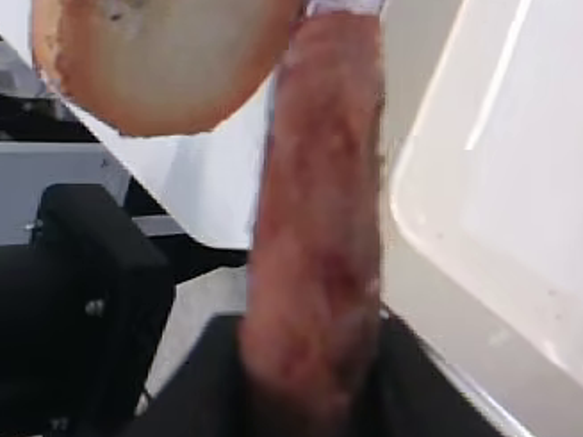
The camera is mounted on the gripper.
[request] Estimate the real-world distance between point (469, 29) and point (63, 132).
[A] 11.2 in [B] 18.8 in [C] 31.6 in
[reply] C
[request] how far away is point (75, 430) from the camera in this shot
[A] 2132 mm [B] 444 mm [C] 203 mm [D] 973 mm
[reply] B
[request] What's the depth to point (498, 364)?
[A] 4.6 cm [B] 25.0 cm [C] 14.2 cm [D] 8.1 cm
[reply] B
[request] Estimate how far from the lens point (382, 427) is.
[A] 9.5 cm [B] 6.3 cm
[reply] A
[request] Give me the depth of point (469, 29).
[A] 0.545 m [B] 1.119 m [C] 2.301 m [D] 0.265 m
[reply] D
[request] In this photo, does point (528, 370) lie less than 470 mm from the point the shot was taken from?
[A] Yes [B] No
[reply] A
